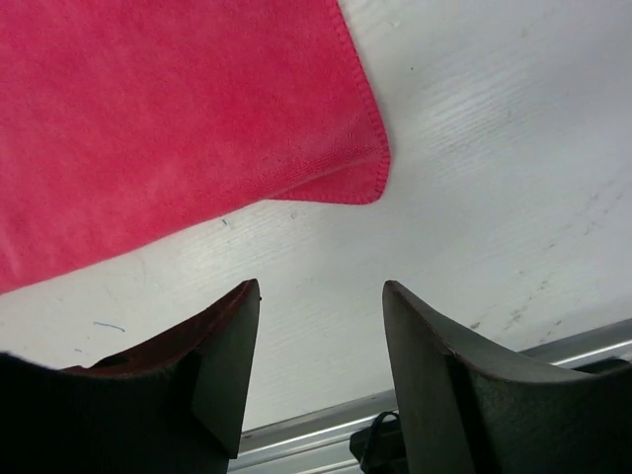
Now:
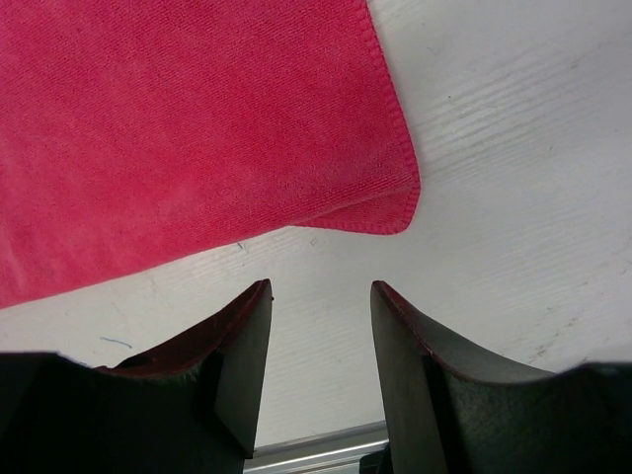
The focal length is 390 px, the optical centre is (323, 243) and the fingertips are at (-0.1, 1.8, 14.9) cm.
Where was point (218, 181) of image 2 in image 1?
[201, 158]
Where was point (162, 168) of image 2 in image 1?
[148, 148]
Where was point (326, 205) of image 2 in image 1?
[302, 175]
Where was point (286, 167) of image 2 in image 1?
[264, 141]
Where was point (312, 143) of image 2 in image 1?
[287, 117]
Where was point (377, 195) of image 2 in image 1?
[349, 163]
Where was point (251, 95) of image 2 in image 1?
[229, 74]
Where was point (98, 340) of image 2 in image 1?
[92, 325]
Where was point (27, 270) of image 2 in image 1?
[22, 255]
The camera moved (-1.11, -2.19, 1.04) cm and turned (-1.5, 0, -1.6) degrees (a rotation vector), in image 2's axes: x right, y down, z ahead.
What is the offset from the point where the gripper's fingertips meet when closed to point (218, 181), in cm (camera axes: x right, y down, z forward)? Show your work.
In image 1: (201, 158)
Lens distortion: small
With the camera's turn undone = (201, 158) rotated by (1.5, 0, 1.6) degrees = (203, 144)
Parallax in y = 144 - 181 = -37 px
Pixels from centre = 144 - 243 = -99 px
Depth = (focal length · move down - pixels from centre · move ahead) / parallax = (390 · (-2.19) - (-99) · 1.04) / (-37) = (-854.1 - (-102.96)) / (-37) = -751.14 / (-37) = 20.3 cm
Right of the camera = (x - centre x) · depth / focal length = (218 - 323) · 20.3 / 390 = -5.5 cm
Down from the camera = (y - centre y) · depth / focal length = (181 - 243) · 20.3 / 390 = -3.2 cm
Offset = (right, down, depth) - fingertips = (-5.5, -3.2, 20.3) - (-0.1, 1.8, 14.9) = (-5.4, -5.0, 5.4) cm
Between the fingers? no
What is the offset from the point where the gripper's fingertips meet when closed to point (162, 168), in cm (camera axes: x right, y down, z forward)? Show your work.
In image 1: (148, 148)
Lens distortion: small
With the camera's turn undone = (148, 148) rotated by (1.5, 0, 1.6) degrees = (150, 132)
Parallax in y = 132 - 168 = -36 px
Pixels from centre = 132 - 243 = -111 px
Depth = (focal length · move down - pixels from centre · move ahead) / parallax = (390 · (-2.19) - (-111) · 1.04) / (-36) = (-854.1 - (-115.44)) / (-36) = -738.66 / (-36) = 20.5 cm
Right of the camera = (x - centre x) · depth / focal length = (162 - 323) · 20.5 / 390 = -8.5 cm
Down from the camera = (y - centre y) · depth / focal length = (168 - 243) · 20.5 / 390 = -3.9 cm
Offset = (right, down, depth) - fingertips = (-8.5, -3.9, 20.5) - (-0.1, 1.8, 14.9) = (-8.4, -5.7, 5.6) cm
Between the fingers? no
